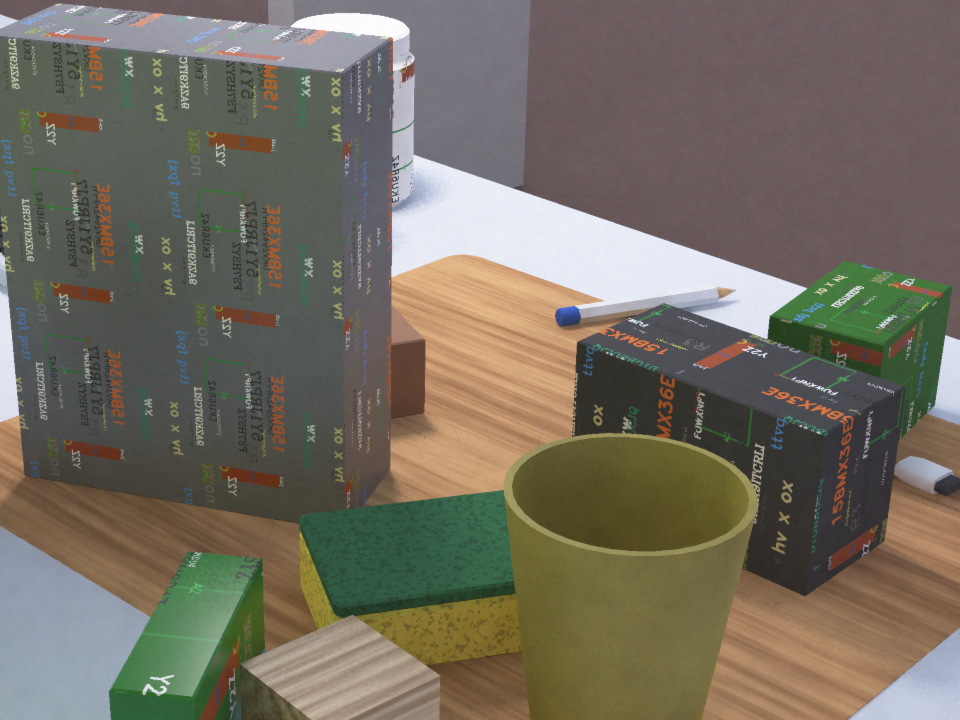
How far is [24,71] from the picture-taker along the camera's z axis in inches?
28.71

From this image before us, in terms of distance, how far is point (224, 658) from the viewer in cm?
58.2

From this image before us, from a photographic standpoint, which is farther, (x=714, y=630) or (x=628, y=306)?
(x=628, y=306)

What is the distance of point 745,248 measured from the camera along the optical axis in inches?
121.76

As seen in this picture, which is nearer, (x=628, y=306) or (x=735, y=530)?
(x=735, y=530)

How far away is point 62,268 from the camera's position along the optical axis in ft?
2.50

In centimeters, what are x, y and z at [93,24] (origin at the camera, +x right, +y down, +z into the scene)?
(-16.4, -14.2, 74.8)

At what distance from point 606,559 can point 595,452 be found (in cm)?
8.1

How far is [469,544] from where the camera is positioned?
2.303 feet

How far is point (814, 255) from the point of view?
3070 millimetres

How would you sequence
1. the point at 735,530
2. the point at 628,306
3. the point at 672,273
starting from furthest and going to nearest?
the point at 672,273
the point at 628,306
the point at 735,530

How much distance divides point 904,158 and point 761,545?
2978mm

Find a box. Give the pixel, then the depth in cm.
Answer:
(195, 643), 57.4 cm

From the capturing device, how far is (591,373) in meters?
0.78

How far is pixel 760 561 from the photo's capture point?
2.452 ft

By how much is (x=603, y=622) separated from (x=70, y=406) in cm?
30.9

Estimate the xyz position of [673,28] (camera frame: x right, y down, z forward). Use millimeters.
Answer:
(496, -849, 4527)

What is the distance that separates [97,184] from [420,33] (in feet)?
7.71
